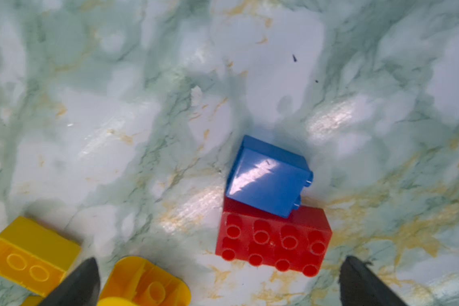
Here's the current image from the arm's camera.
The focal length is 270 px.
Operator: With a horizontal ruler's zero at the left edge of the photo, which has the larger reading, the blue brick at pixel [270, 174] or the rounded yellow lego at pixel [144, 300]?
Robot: The blue brick.
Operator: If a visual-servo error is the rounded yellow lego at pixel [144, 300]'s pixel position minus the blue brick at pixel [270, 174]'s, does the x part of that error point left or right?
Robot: Left.
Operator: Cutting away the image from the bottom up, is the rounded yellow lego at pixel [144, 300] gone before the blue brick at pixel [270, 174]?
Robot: Yes.
